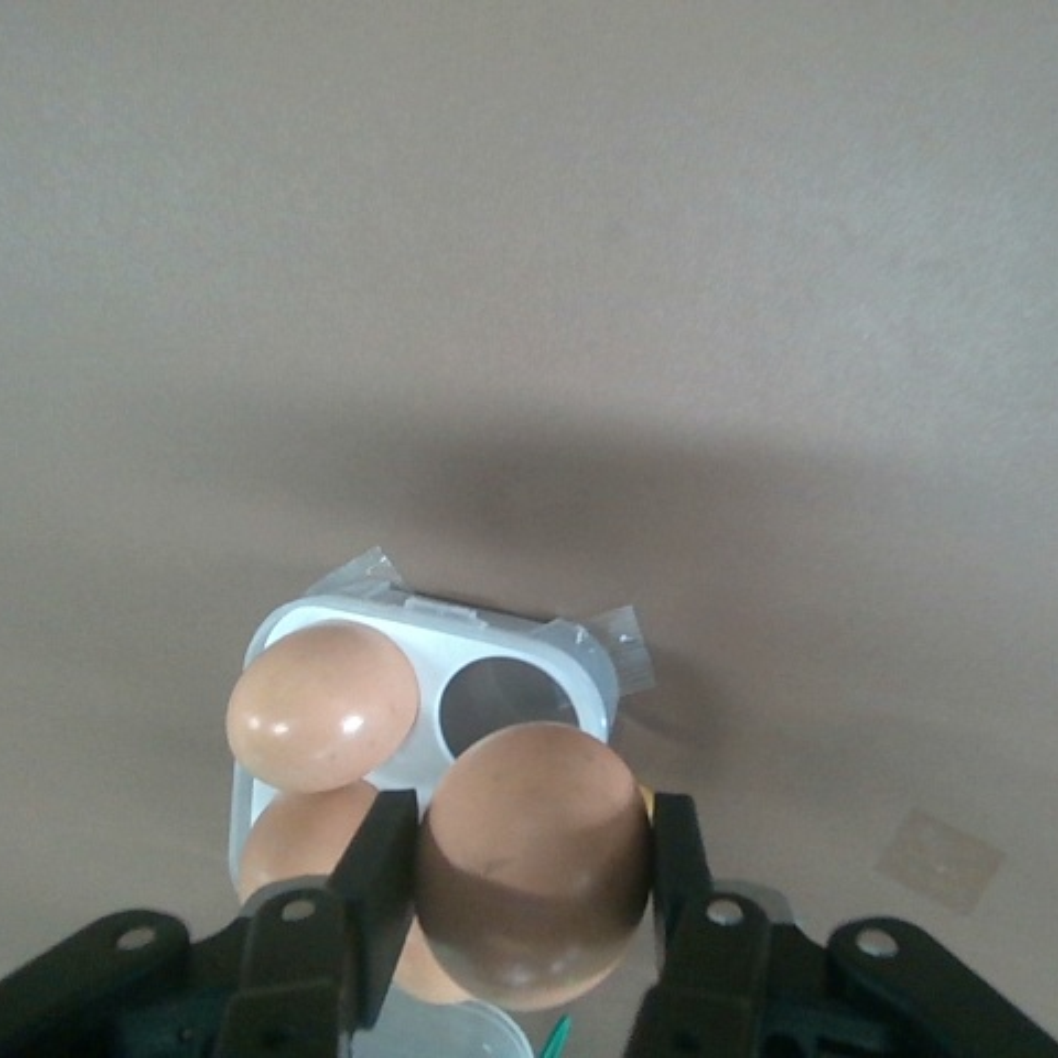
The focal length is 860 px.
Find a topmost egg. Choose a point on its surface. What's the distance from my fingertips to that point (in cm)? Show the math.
Where the fingertips would meet: at (540, 843), depth ≈ 16.4 cm
Topmost egg: at (322, 704), depth ≈ 21.3 cm
Forward = object depth - fingertip depth = 21.3 - 16.4 = 4.9 cm
Right of the fingertips ≈ -5.8 cm
Down from the fingertips ≈ -1.7 cm
Straight-line distance = √(forward² + right² + down²) = √(4.9² + (-5.8)² + (-1.7)²) = 7.8 cm
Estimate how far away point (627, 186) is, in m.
0.231
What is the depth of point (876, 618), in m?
0.237
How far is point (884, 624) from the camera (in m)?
0.237
